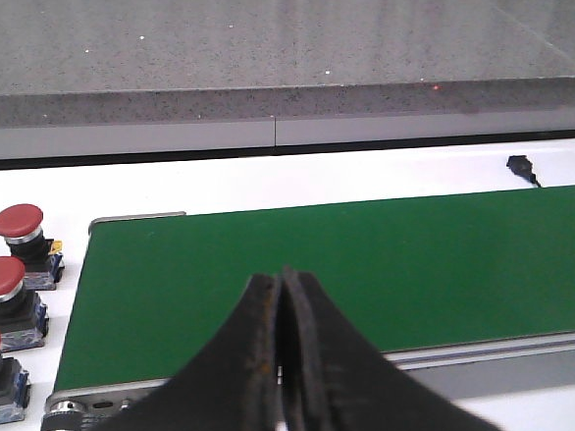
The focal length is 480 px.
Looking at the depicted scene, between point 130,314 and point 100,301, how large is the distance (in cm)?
2.5

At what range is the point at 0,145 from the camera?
21.63 inches

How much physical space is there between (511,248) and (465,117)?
267 mm

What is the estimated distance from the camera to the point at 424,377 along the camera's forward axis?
367 millimetres

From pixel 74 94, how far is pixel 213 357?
0.509m

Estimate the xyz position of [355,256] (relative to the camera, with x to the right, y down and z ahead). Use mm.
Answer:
(53, 32, 378)

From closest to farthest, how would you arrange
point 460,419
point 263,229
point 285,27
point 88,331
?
point 460,419 → point 88,331 → point 263,229 → point 285,27

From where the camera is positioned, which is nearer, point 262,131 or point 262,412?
point 262,412

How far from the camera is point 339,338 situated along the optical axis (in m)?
0.085

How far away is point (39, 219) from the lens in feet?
1.298

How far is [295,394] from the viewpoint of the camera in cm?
9.6

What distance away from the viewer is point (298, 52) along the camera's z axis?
60.2cm

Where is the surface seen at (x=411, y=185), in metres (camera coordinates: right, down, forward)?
(0.144, -0.035, 0.560)

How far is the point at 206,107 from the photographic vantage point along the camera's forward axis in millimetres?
541

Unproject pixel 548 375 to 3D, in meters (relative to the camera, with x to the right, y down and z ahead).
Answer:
(0.200, 0.122, 0.382)

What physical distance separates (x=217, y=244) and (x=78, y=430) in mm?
158

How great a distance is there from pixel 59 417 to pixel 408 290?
23.8cm

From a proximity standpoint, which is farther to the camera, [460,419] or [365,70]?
[365,70]

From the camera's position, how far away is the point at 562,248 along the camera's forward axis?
0.389 m

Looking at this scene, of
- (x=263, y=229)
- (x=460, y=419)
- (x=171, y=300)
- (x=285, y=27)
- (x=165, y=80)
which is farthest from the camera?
(x=285, y=27)

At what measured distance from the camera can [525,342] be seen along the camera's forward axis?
0.329 meters

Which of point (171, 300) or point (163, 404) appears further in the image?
point (171, 300)

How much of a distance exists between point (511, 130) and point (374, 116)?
7.58 inches
